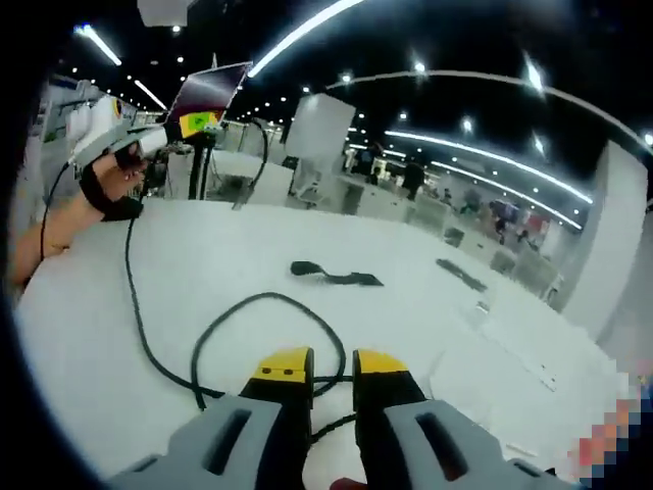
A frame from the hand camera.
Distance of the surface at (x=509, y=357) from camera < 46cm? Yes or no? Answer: Yes
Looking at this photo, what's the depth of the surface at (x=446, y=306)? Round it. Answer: 30cm
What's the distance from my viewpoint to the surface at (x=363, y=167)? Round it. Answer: 448cm
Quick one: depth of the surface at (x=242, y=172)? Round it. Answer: 174cm
